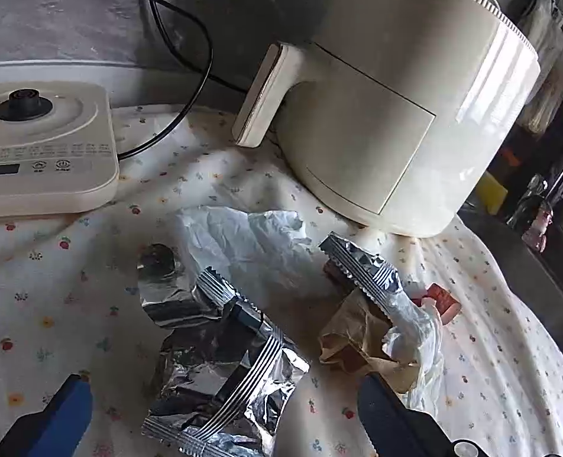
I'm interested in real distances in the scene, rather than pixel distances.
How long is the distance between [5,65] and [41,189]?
24.2 centimetres

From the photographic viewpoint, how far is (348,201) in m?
0.33

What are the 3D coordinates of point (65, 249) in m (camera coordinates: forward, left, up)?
(0.189, 0.127, -0.010)

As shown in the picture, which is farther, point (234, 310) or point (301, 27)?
point (301, 27)

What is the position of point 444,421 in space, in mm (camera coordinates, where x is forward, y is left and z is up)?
(209, -119, -127)

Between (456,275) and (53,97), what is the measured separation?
1.507 feet

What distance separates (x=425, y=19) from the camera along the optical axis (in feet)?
0.78

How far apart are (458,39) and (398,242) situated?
0.21 metres

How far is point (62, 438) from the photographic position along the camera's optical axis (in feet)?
0.23

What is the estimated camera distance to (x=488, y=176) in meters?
0.65

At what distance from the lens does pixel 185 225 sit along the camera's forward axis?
0.20 metres

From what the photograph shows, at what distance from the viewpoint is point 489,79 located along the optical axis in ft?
0.85

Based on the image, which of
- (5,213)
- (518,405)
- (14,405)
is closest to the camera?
(14,405)

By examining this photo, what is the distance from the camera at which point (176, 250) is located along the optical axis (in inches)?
7.51

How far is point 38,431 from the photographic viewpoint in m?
0.06

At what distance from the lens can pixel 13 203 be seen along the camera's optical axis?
182 millimetres

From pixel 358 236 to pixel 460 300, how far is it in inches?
5.07

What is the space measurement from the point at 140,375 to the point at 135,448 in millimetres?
39

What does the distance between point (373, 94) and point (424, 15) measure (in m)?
0.09

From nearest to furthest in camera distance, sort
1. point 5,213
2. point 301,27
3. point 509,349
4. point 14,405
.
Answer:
point 14,405
point 5,213
point 509,349
point 301,27

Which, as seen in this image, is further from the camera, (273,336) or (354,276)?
(354,276)

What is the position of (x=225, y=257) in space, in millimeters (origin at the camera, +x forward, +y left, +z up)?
(205, 32, -16)
